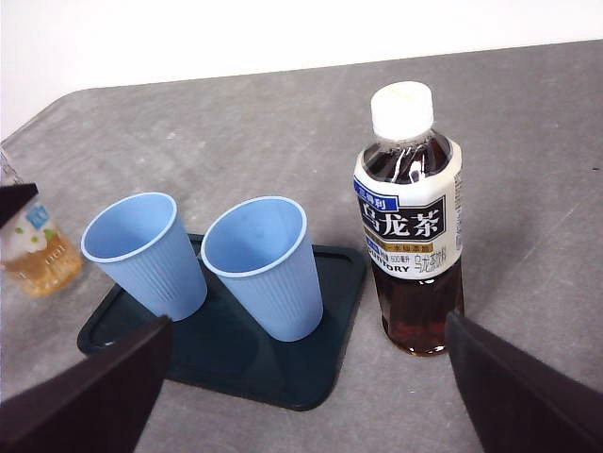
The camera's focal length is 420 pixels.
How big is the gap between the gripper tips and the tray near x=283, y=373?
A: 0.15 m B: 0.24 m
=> B
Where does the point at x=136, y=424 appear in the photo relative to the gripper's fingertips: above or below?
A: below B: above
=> A
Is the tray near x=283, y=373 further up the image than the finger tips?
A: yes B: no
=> B
